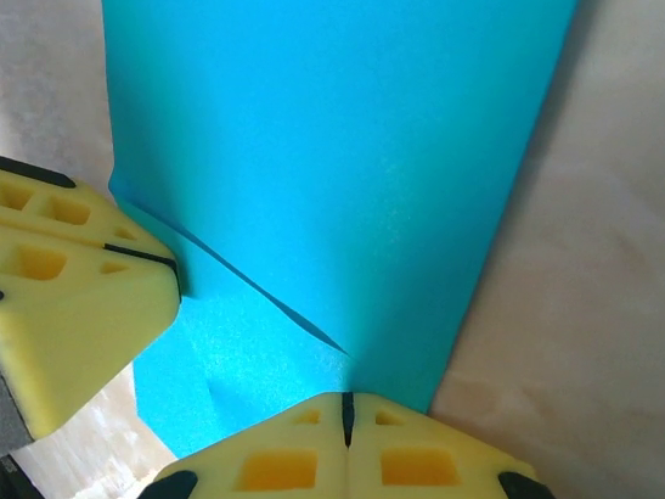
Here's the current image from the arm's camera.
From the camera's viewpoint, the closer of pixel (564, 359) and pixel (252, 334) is pixel (564, 359).
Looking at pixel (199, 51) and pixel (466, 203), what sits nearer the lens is pixel (466, 203).
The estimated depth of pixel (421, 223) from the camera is 7 cm.
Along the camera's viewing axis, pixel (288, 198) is 9 cm out.
